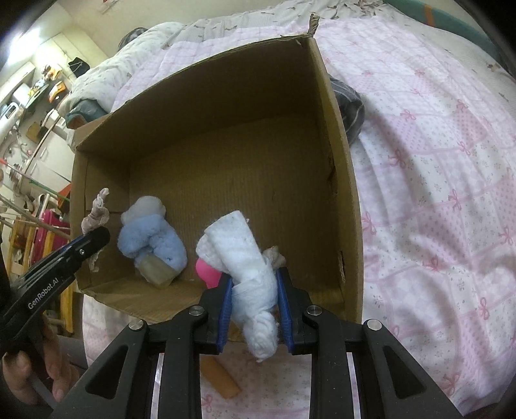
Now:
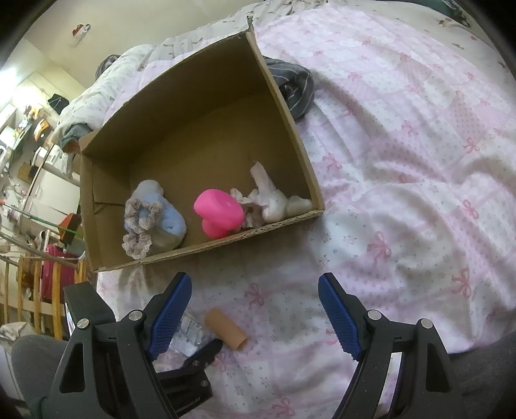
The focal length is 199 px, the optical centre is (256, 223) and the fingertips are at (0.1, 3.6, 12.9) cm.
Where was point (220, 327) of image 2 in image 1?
[213, 376]
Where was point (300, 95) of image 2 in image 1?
[346, 128]
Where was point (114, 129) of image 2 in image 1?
[118, 124]
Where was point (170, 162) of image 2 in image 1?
[178, 176]
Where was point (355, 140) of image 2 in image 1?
[396, 198]
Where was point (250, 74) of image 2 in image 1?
[297, 90]
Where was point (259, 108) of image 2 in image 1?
[297, 136]
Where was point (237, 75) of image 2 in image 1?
[281, 89]
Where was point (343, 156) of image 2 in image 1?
[379, 216]
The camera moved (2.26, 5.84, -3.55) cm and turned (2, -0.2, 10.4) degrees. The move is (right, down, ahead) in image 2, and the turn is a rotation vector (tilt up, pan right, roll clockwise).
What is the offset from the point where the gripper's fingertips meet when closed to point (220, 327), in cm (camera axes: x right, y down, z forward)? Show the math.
Match in image 1: (213, 376)
Lens distortion: too large to triangulate
Depth ≈ 18.3 cm
Right of the camera ≈ -3.7 cm
Down from the camera ≈ 10.8 cm
From the fingertips = (right, down, depth) − fingertips = (-3.7, 10.8, 18.3) − (0.1, 3.6, 12.9) = (-3.8, 7.2, 5.4) cm
Between the fingers? no
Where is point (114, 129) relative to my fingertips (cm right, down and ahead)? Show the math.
Match in image 1: (118, 124)
Lens distortion: too large to triangulate
Depth ≈ 19.4 cm
Right of the camera ≈ -19.2 cm
Down from the camera ≈ -12.7 cm
From the fingertips = (right, down, depth) − fingertips = (-19.2, -12.7, 19.4) − (0.1, 3.6, 12.9) = (-19.3, -16.3, 6.5) cm
Between the fingers? no
